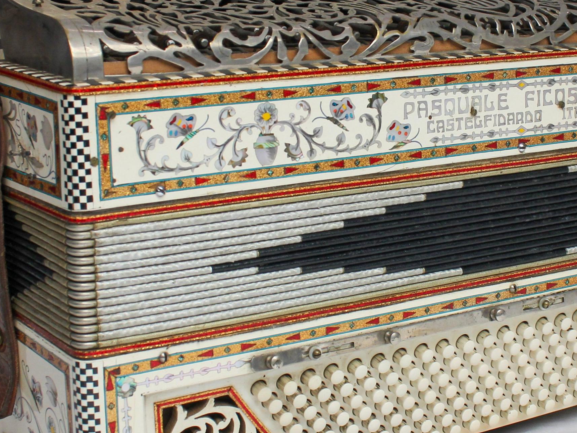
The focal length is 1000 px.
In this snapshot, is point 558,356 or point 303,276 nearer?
point 303,276

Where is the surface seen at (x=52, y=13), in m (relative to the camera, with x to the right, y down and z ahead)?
(-0.27, -0.23, 1.13)

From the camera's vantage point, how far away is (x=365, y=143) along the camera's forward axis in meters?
1.27

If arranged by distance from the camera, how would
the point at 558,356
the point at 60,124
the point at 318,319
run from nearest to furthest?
the point at 60,124 → the point at 318,319 → the point at 558,356

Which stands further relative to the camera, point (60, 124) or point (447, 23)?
point (447, 23)

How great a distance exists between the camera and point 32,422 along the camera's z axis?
51.3 inches

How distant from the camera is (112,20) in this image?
1.14 m

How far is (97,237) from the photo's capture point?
1118 millimetres

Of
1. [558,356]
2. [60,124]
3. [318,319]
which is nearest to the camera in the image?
[60,124]

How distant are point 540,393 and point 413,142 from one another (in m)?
0.49

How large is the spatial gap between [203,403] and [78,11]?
0.51 m

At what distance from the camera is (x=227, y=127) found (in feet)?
3.86

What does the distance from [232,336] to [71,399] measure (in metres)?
0.20

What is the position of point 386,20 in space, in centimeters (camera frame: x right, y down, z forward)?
(13, -25, 127)

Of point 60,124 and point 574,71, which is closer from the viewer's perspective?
point 60,124

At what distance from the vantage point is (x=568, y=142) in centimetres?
143

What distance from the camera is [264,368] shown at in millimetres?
1271

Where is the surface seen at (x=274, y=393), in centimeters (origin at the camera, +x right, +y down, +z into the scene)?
(-2, 23, 131)

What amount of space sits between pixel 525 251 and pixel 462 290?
12 cm

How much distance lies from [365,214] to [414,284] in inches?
5.3

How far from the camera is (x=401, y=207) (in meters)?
1.32

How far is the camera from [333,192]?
49.6 inches

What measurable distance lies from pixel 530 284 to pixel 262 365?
1.43 ft
